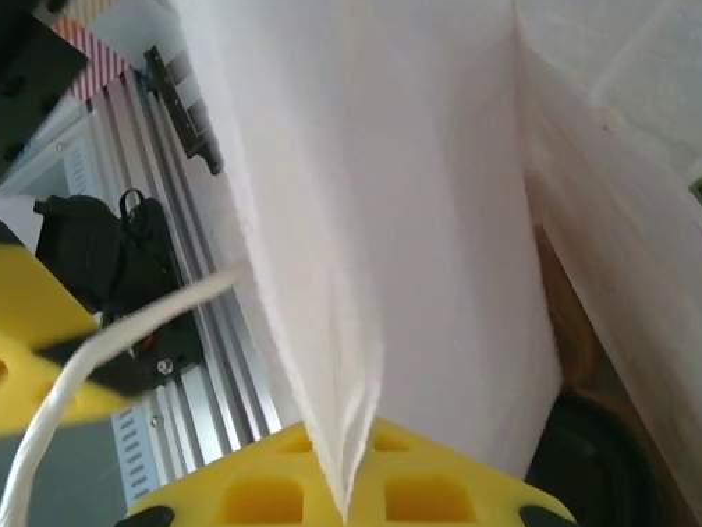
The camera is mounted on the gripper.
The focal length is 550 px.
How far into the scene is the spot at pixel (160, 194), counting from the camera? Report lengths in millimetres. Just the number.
585
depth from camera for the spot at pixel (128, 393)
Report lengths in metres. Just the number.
0.111
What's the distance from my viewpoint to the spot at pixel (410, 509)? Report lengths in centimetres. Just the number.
7.3
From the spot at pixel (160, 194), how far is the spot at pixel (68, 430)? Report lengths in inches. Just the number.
10.2
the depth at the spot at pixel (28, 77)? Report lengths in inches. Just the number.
5.1
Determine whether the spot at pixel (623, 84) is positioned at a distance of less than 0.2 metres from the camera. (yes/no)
no
